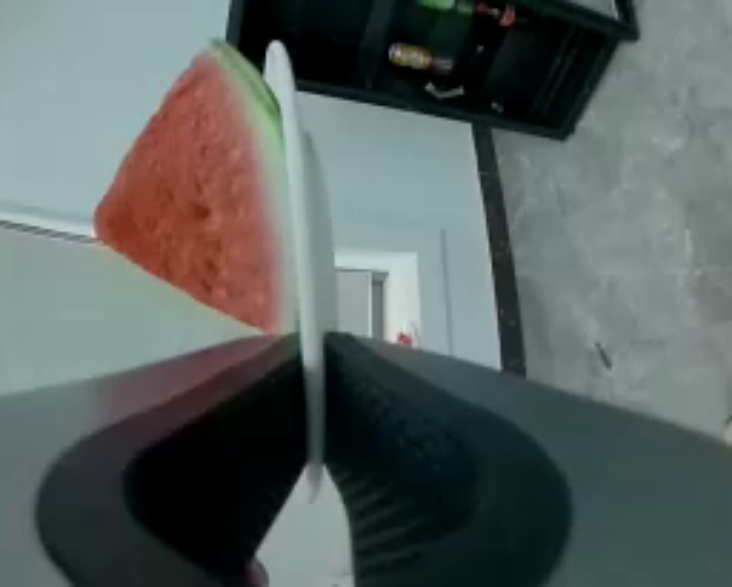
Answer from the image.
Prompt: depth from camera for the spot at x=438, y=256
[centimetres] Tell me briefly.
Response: The depth is 144.2 centimeters.

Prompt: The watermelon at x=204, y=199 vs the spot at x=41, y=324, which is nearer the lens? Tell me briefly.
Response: The watermelon at x=204, y=199, I think.

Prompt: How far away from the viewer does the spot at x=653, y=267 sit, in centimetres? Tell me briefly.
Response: The spot at x=653, y=267 sits about 99.5 centimeters away.

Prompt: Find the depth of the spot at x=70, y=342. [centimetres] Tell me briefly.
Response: About 121.3 centimeters.

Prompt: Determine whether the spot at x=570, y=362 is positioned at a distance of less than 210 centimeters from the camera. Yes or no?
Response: yes

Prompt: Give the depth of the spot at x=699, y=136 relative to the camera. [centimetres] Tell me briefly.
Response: About 82.0 centimeters.

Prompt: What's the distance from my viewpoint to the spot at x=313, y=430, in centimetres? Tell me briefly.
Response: The camera is 11.7 centimeters from the spot at x=313, y=430.

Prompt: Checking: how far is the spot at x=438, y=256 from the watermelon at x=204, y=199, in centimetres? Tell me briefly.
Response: About 135.9 centimeters.

